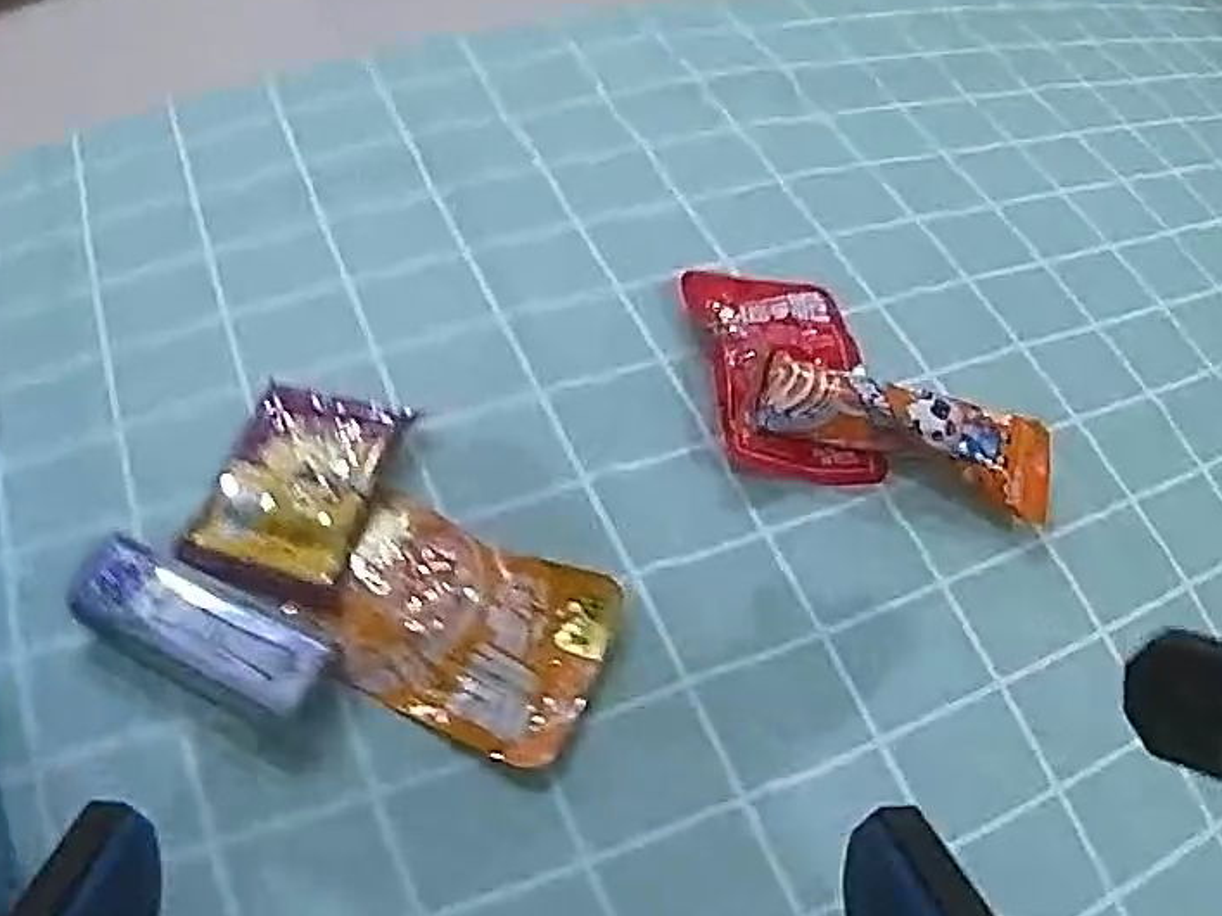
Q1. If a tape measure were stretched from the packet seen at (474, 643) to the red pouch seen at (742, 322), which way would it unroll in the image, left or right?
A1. Right.

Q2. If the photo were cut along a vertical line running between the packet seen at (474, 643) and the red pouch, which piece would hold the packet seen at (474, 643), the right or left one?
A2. Left.

